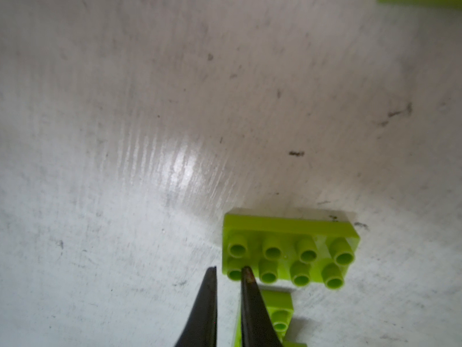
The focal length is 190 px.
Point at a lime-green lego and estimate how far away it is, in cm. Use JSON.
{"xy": [303, 251], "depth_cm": 8.8}
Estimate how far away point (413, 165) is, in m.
0.087
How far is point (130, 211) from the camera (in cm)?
10.2
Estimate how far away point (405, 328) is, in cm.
13.7
